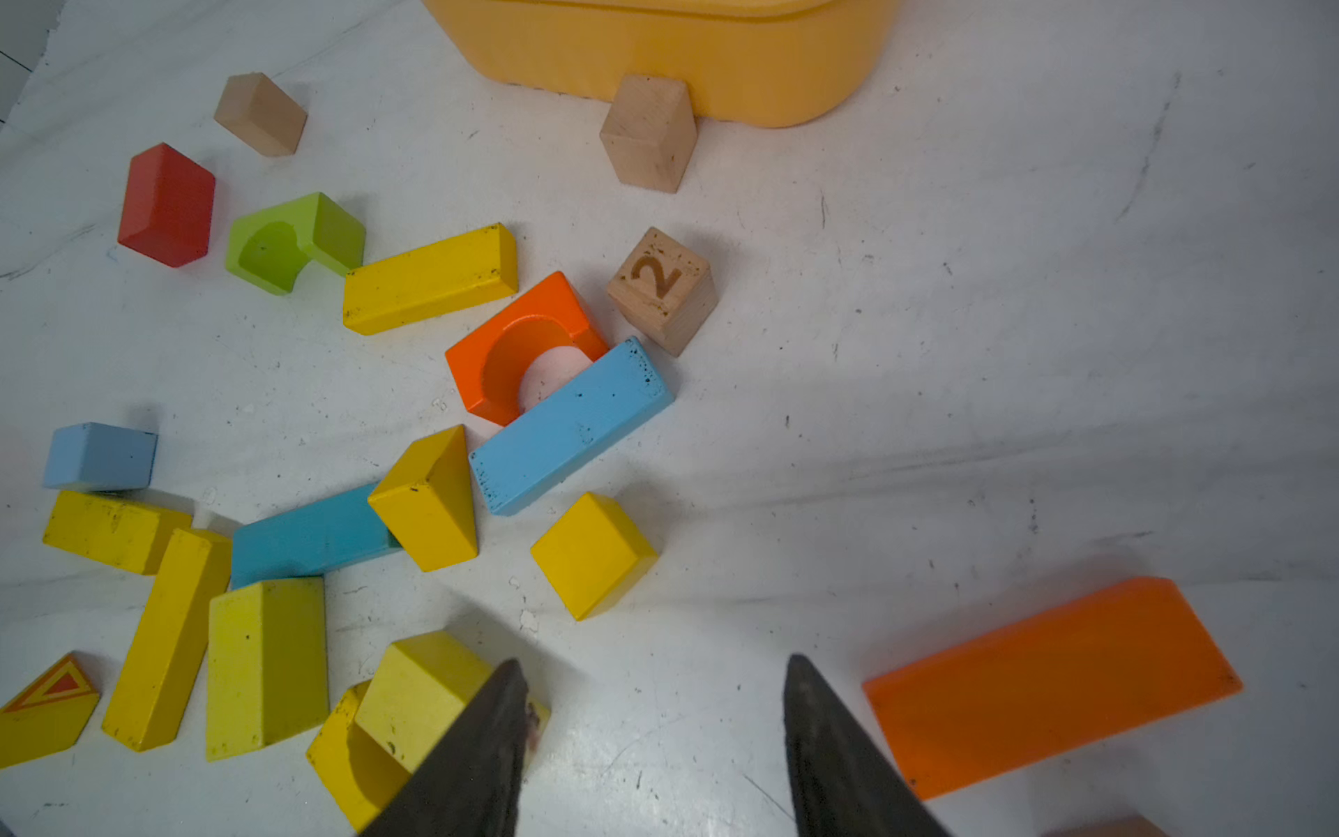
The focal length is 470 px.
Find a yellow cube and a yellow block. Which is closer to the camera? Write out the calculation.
Yellow cube: pixel (593, 556), depth ≈ 16.2 cm
Yellow block: pixel (453, 274), depth ≈ 22.5 cm
Compare the depths: 16.2 < 22.5
Closer to the camera: yellow cube
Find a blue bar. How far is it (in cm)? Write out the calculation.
Location: (569, 428)
Edge pixels: (481, 491), (654, 367)
Size in the image = √((654 - 481)² + (491 - 367)²) = 213 px
Physical size ≈ 8.6 cm
Depth = focal length · physical size / size in the image = 470 · 8.6 / 213 = 19.0 cm
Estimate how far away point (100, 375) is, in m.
0.303
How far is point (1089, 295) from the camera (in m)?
0.165
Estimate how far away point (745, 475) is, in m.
0.183
